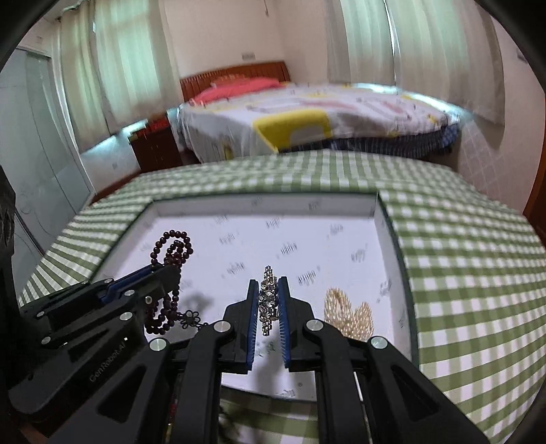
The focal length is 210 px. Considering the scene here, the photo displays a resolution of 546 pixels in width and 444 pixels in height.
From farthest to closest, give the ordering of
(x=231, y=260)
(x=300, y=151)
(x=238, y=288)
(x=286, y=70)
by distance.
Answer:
(x=286, y=70), (x=300, y=151), (x=231, y=260), (x=238, y=288)

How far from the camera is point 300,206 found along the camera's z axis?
0.250 metres

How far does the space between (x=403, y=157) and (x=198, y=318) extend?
96.2 centimetres

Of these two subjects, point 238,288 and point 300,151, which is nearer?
point 238,288

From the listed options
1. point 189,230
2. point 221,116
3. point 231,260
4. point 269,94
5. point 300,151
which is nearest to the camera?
point 231,260

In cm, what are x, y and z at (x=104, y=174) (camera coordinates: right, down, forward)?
(-193.2, -71.7, 187.2)

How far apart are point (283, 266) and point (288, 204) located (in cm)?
8.4

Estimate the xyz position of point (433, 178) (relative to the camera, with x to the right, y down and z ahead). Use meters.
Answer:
(0.343, -0.115, 0.319)

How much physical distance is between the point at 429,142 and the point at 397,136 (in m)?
0.377

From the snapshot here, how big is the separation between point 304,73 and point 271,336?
2717 mm

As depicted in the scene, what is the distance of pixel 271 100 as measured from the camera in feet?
2.450

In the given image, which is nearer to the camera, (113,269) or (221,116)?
(113,269)

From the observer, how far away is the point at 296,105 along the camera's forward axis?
0.577 metres

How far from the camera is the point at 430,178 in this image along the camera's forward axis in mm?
322

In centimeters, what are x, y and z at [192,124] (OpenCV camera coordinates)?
(-49.2, -73.4, 119.0)

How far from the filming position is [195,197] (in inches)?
11.03

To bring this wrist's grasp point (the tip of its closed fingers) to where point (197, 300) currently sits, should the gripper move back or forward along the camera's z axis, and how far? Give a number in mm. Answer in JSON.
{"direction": "forward", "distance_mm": 59}

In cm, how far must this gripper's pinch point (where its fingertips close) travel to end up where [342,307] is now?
6.8

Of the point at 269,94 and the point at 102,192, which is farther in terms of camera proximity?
the point at 102,192

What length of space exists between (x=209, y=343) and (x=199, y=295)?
13.5 cm

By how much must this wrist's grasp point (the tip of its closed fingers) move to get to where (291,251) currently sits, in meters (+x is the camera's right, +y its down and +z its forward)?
(0.024, -0.019, 0.087)

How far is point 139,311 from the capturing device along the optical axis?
3.82 inches

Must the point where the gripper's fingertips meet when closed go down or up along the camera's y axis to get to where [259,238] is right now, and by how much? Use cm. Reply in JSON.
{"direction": "up", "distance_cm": 3.3}

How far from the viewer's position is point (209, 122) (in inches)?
30.21

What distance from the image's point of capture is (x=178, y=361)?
62 mm

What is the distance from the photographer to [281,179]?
31.5 centimetres

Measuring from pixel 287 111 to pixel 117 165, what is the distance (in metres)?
2.342
